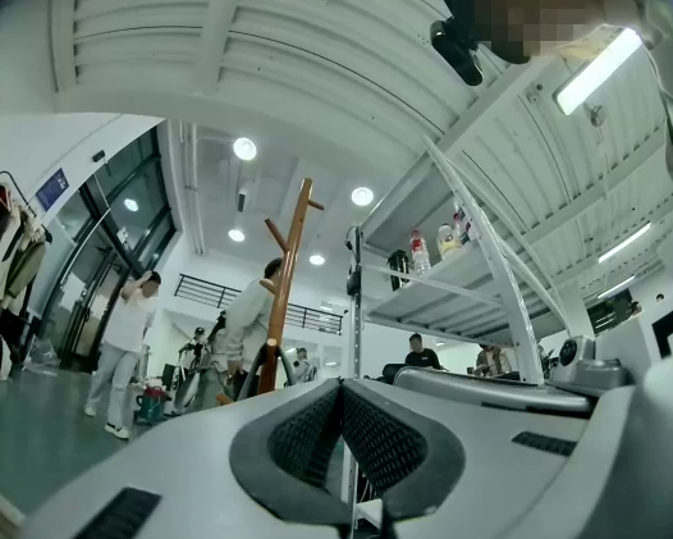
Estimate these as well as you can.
measured depth of the spot at <181, 287>: 486 centimetres
the spot at <186, 324> depth estimate: 473 centimetres
distance camera to the spot at <255, 329>: 112 centimetres
the spot at <461, 164> distance from lens: 153 centimetres
camera depth of the spot at <398, 188>: 81 centimetres
sensor-to-spot at <420, 332> distance: 91 centimetres
camera range to the spot at <381, 145>: 151 centimetres
